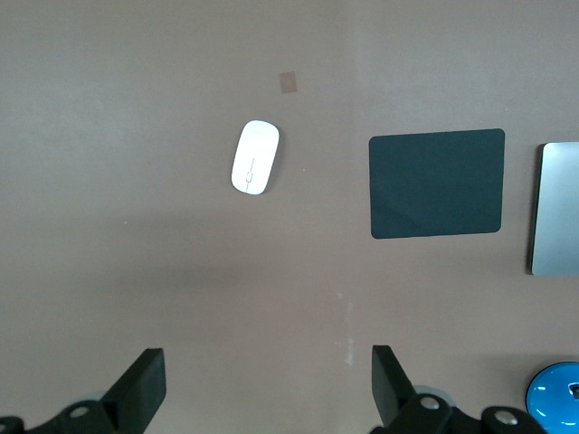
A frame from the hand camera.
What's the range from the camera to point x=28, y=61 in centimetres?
53.4 cm.
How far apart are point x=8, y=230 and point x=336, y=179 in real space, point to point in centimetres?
55.7 cm.
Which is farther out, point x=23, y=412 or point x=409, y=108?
Point x=23, y=412.
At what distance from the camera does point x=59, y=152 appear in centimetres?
56.0 cm.
